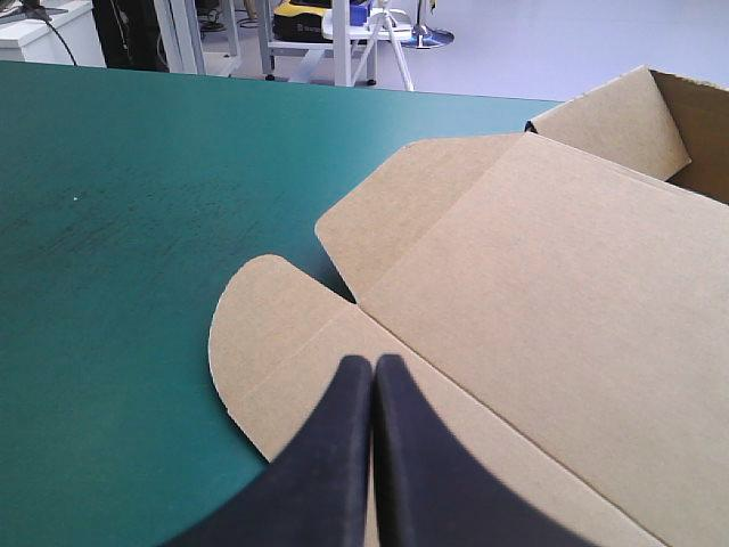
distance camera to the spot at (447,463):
8 cm
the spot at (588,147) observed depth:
45 cm
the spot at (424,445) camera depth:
8 cm
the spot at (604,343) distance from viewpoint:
31 cm
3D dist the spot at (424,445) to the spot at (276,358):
27 cm
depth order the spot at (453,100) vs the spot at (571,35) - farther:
The spot at (571,35)
